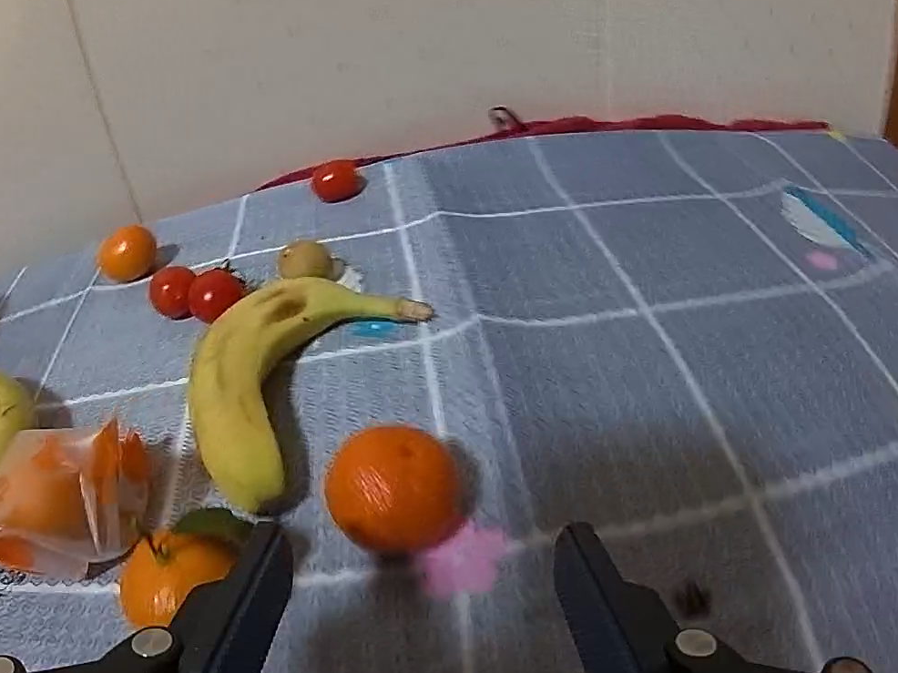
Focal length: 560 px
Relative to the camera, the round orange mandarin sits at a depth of 153 millimeters.
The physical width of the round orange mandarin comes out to 40 millimeters.
